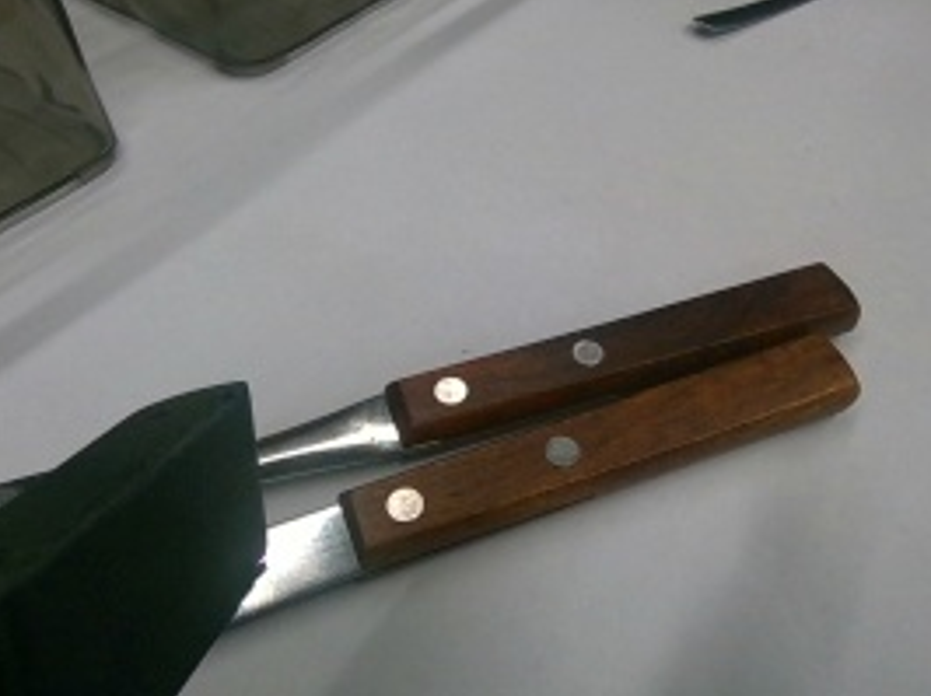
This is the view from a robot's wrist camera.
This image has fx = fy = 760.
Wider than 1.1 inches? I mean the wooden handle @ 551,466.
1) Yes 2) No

2)

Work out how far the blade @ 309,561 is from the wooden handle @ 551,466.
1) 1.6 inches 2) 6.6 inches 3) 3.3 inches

1)

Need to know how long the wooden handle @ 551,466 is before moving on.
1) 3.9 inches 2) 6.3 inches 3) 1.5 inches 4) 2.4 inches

1)

